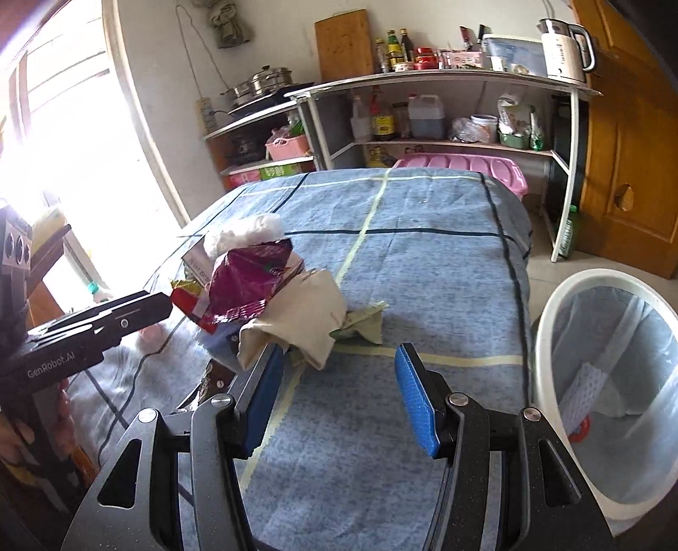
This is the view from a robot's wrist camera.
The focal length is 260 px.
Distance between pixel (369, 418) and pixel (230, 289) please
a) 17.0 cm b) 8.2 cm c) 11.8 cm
c
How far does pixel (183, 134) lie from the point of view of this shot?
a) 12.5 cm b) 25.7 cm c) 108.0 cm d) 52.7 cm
c
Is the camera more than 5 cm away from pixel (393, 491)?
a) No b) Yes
b
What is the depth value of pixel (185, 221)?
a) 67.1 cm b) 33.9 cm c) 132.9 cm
c
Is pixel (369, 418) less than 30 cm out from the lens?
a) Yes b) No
a
